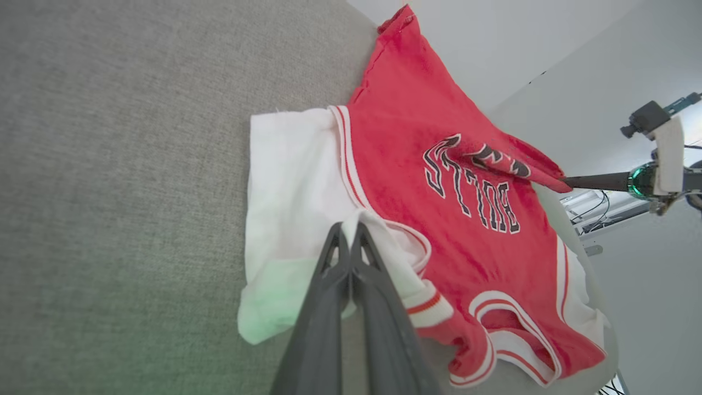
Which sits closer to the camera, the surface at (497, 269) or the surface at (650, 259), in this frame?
The surface at (497, 269)
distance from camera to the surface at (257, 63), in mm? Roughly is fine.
About 170 mm
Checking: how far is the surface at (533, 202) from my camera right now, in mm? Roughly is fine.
About 334 mm
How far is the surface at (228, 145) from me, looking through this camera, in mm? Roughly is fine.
About 136 mm
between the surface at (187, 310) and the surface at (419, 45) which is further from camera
The surface at (419, 45)
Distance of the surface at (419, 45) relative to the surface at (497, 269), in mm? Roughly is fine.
About 237 mm
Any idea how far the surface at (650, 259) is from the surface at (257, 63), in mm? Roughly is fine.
About 1673 mm
